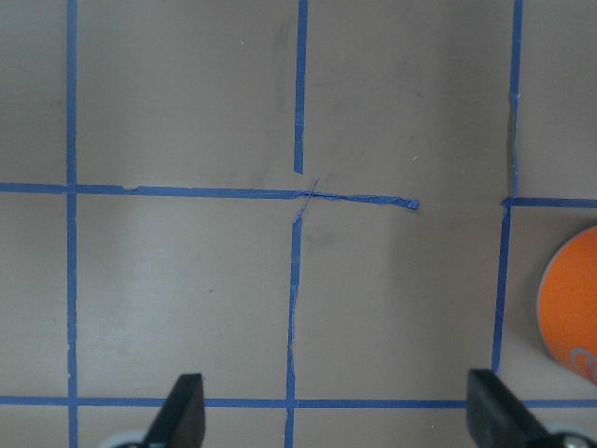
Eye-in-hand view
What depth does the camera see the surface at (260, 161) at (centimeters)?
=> 47.4cm.
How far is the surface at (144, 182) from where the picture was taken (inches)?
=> 18.5in.
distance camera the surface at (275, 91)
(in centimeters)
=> 47.0cm.
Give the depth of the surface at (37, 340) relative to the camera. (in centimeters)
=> 47.6cm.
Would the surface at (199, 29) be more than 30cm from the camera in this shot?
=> Yes.
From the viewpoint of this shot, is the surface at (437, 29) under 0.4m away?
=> No.
